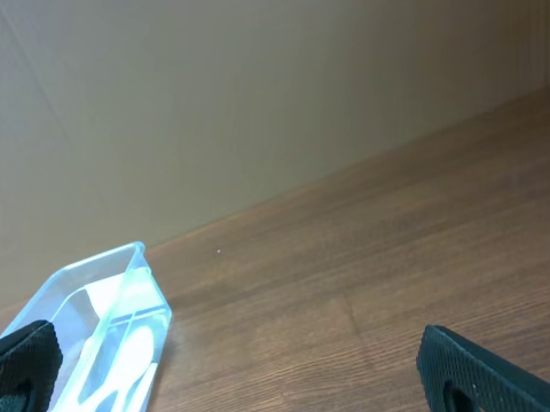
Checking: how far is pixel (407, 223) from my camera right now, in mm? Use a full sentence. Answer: The estimated depth of pixel (407, 223) from the camera is 446 mm.
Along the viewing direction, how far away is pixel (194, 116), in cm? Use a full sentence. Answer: From the lens, pixel (194, 116) is about 56.0 cm away.
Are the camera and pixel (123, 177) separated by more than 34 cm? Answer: Yes
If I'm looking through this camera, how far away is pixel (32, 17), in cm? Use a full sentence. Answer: Pixel (32, 17) has a depth from the camera of 46.8 cm.
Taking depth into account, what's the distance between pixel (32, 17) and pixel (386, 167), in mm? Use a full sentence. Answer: The Euclidean distance from pixel (32, 17) to pixel (386, 167) measures 548 mm.
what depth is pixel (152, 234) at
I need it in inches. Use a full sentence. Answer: Pixel (152, 234) sits 24.7 in from the camera.
